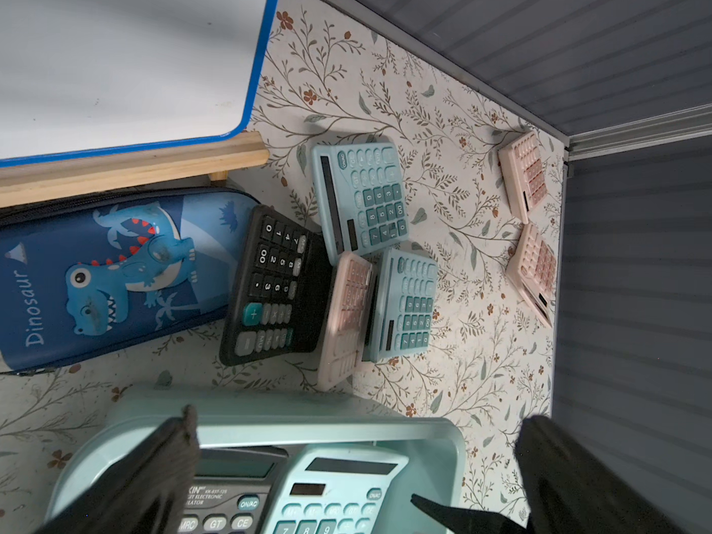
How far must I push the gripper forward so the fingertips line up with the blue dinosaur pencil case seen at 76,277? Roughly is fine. ~141 mm
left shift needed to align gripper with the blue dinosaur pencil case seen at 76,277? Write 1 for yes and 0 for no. 1
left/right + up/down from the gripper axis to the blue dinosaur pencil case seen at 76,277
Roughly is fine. 193 mm left; 42 mm down
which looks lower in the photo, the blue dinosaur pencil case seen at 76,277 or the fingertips the fingertips
